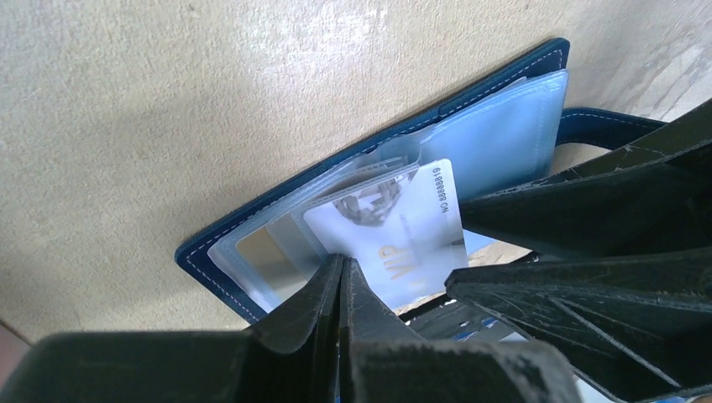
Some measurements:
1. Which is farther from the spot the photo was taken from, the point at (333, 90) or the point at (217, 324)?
The point at (217, 324).
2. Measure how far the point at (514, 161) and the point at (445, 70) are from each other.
5.3 cm.
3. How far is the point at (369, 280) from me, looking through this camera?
16.1 cm.
